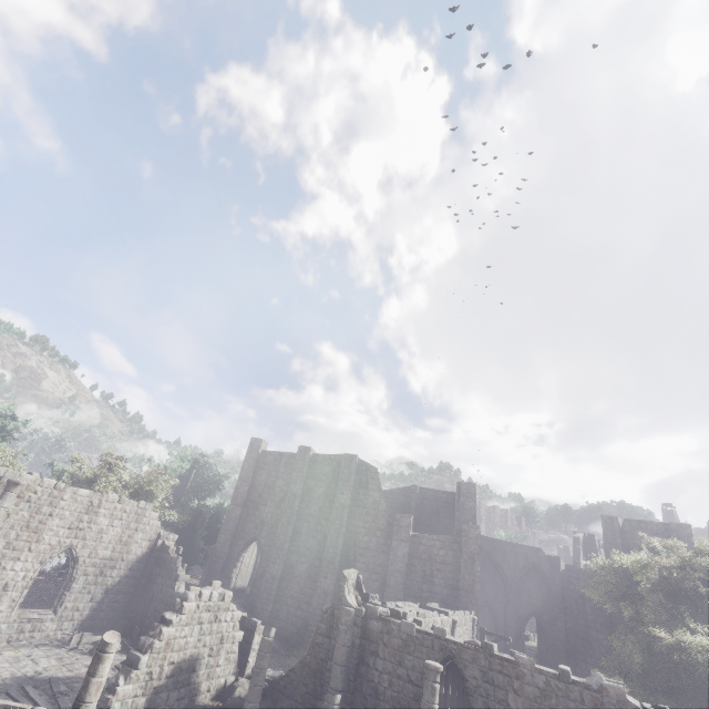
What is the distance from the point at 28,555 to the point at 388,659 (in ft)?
59.6

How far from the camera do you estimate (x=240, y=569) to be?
28547 mm

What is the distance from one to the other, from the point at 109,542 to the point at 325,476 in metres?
15.4

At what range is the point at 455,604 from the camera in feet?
79.5

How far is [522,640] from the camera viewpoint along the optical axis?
30.1 meters

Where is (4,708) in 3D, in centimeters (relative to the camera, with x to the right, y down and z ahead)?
(-1159, 1174, 1176)

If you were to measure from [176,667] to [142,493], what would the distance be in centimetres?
1244

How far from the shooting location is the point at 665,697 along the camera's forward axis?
1554cm

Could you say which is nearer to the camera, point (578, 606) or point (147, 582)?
point (147, 582)

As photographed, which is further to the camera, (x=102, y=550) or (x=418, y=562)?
(x=418, y=562)

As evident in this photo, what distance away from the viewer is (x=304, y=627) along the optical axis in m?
25.4

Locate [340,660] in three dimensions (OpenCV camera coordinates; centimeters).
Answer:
(-57, 1268, 1467)

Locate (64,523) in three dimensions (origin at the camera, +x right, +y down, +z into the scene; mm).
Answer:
(-15654, 9129, 19156)

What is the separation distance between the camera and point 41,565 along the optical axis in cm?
1812

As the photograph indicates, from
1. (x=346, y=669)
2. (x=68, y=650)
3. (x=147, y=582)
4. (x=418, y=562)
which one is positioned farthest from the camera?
(x=418, y=562)

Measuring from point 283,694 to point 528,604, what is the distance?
83.5 feet

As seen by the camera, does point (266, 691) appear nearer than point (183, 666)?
No

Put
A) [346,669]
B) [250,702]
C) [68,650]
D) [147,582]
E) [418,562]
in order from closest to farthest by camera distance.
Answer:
[250,702], [346,669], [68,650], [147,582], [418,562]

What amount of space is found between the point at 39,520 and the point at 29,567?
221 cm

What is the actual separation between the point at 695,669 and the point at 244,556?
2745 cm

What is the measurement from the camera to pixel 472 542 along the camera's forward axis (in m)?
25.6

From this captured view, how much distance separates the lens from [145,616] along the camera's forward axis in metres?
20.9

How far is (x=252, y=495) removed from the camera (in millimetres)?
31078
